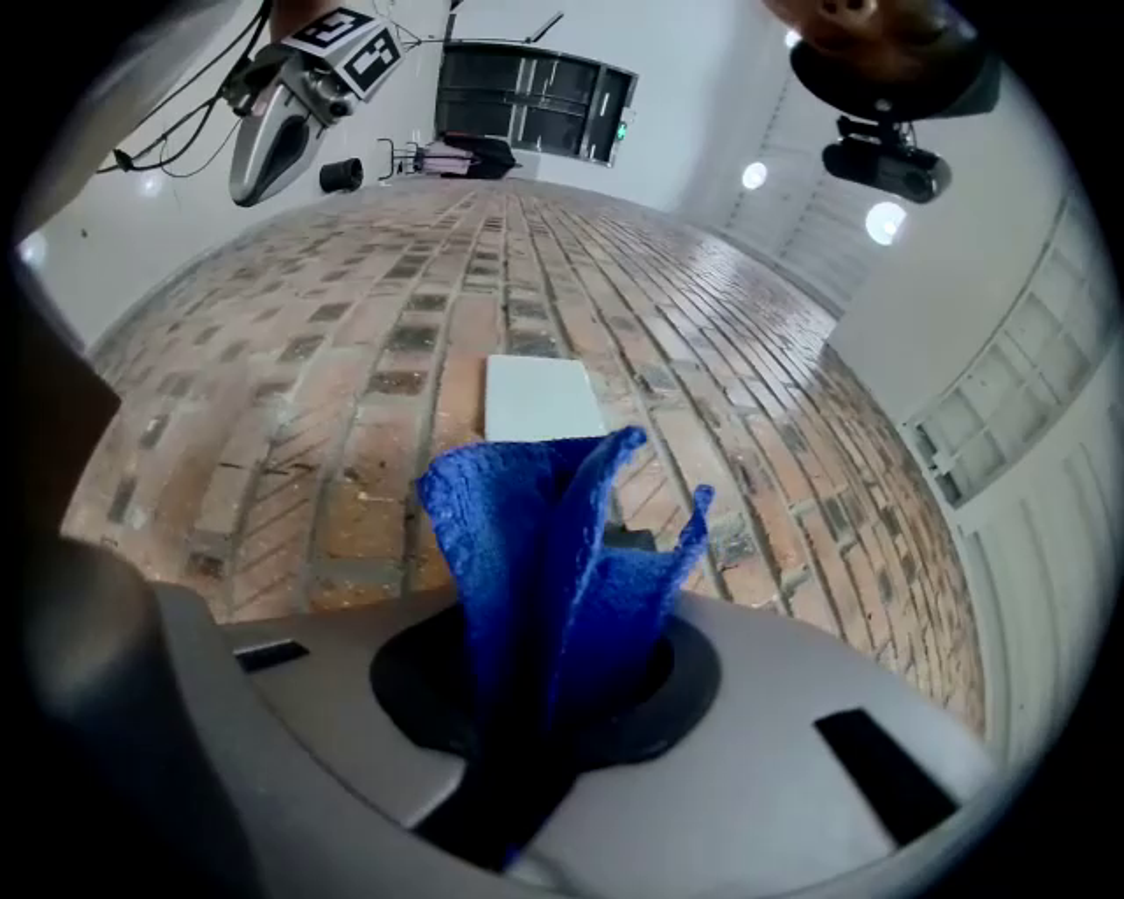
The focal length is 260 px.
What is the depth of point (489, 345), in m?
0.25
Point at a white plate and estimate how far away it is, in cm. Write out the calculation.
Pixel: (540, 399)
Edge pixels: (483, 398), (596, 398)
Size in pixels = 596 - 483 = 113 px
Real size: about 9.0 cm
Depth = focal length * real size / size in pixels = 260 * 9.0 / 113 = 20.7 cm
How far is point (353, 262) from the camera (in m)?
0.34
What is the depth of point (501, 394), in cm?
20.0
